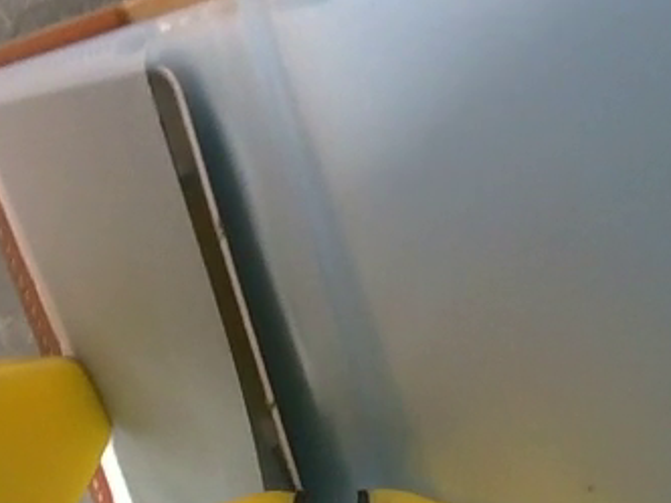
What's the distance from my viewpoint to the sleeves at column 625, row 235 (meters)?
I'd say 0.066 m.
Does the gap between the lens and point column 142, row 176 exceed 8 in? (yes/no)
no
